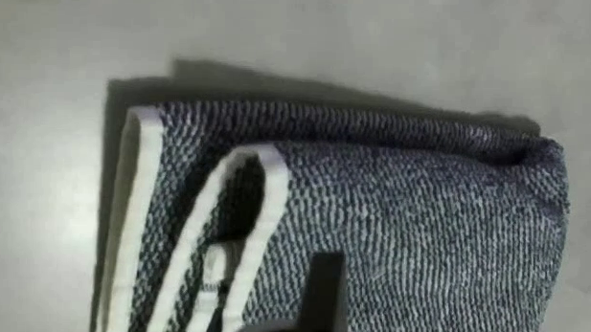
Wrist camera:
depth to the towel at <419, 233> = 27.6 cm
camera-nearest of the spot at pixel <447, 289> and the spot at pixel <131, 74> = the spot at pixel <131, 74>
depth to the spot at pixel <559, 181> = 32.1 cm
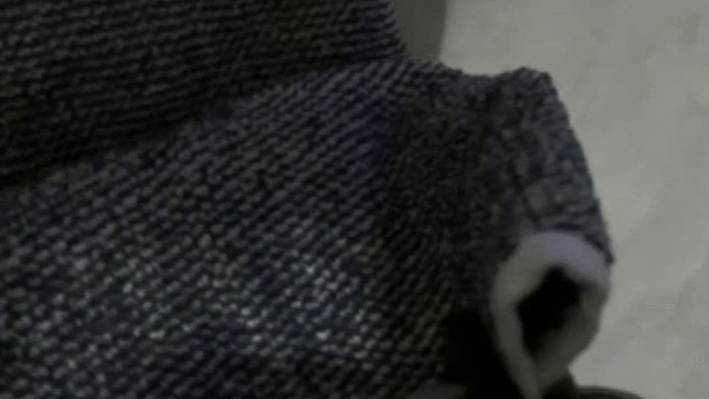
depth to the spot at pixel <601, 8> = 31.3 cm
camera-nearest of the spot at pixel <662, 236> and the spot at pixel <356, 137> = the spot at pixel <356, 137>
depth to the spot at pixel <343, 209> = 17.5 cm
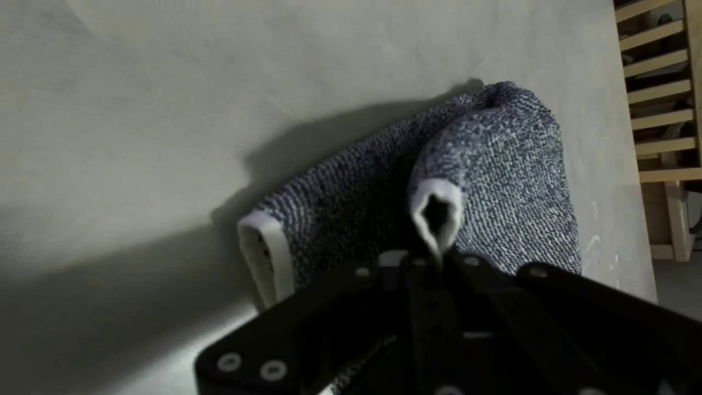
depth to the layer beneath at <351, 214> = 16.7 cm
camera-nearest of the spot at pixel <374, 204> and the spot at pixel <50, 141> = the spot at pixel <50, 141>
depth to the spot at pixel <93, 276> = 11.6 cm
